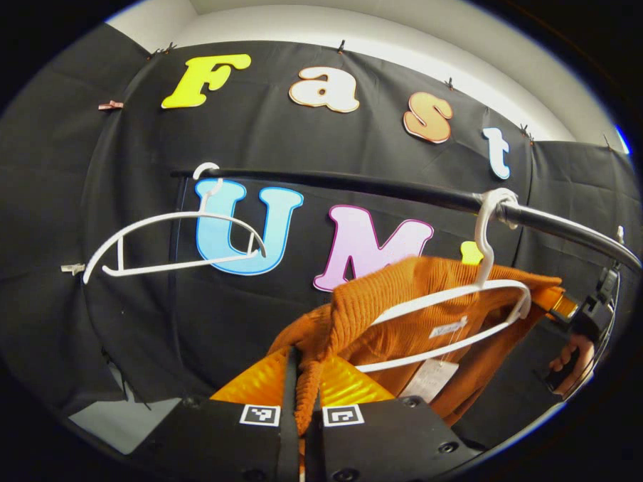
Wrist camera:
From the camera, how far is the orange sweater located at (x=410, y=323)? It's 6.3 inches away.
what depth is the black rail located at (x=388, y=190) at Depth: 7.6 inches.
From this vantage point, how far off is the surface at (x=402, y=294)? About 5.3 inches from the camera.
